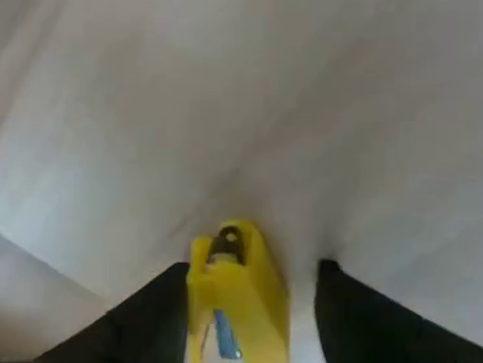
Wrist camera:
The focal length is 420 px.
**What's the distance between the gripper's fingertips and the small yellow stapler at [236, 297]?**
19 mm.

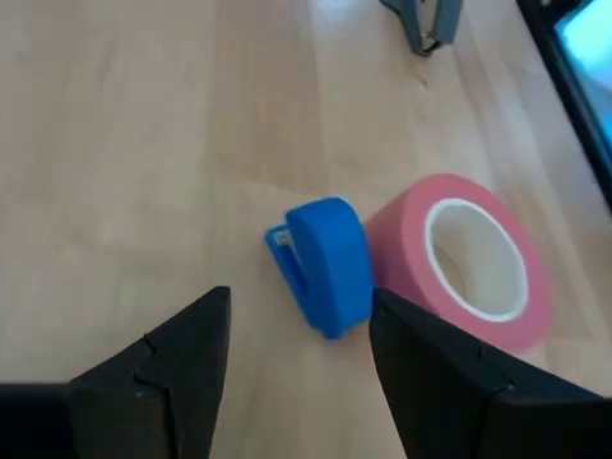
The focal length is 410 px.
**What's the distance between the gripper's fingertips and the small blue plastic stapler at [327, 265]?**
13 mm.

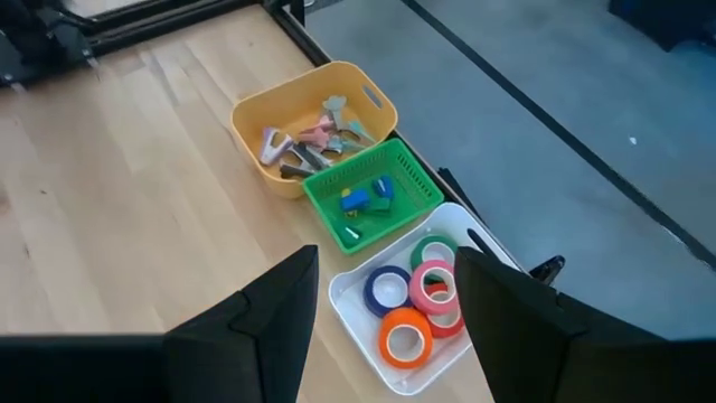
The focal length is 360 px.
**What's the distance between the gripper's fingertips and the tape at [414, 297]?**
333 mm.

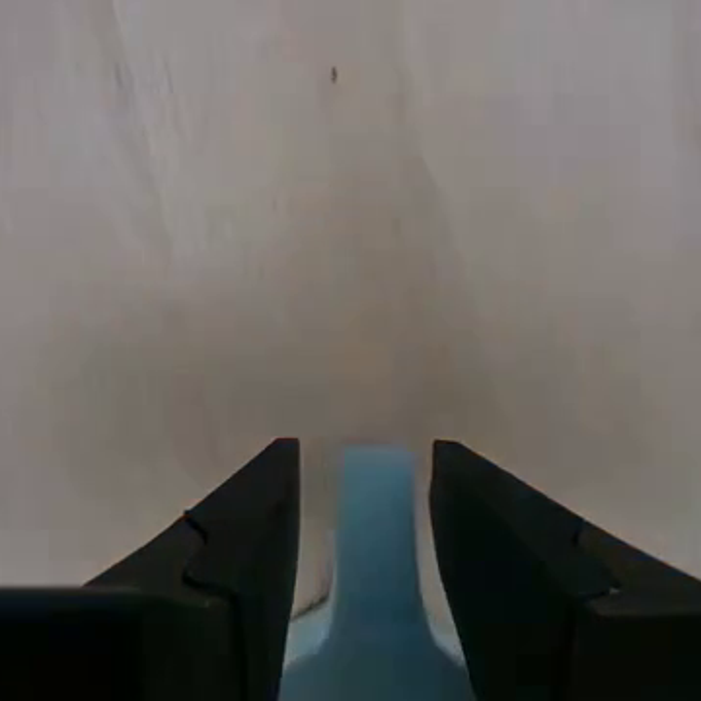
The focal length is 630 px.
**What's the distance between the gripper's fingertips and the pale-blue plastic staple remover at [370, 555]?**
25 mm.

